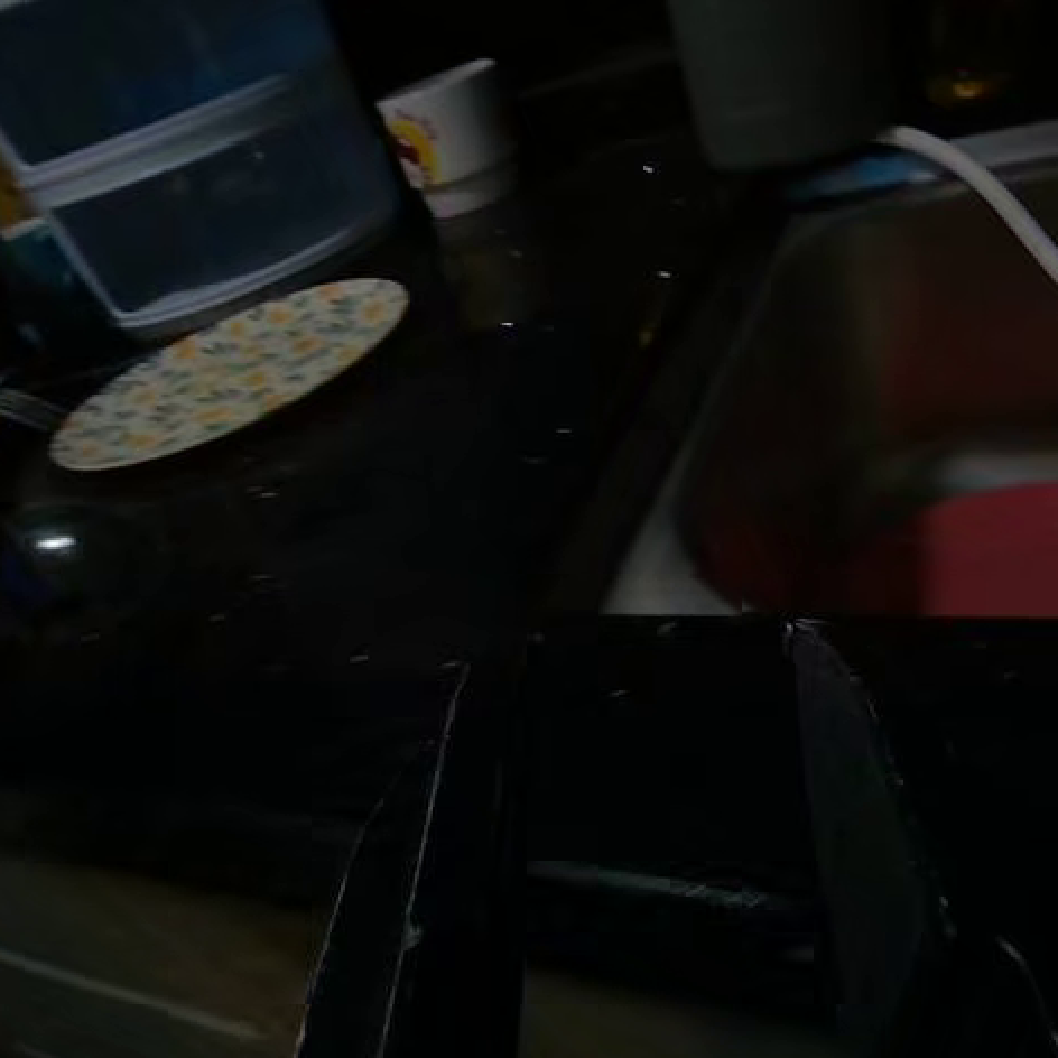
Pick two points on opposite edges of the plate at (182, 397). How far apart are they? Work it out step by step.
True size ~ 19.8 cm
Edge pixels: (56, 461), (401, 289)
Size in pixels = sqrt((401 - 56)**2 + (461 - 289)**2) = 385 px
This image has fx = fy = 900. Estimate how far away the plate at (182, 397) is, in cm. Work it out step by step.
Distance from the camera = focal length * true size / size in pixels = 900 * 19.8 / 385 = 46.3 cm
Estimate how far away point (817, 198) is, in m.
0.514
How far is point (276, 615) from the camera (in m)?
0.275
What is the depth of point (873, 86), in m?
0.478
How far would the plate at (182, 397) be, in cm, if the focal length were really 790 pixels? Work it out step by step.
Distance from the camera = focal length * true size / size in pixels = 790 * 19.8 / 385 = 40.6 cm
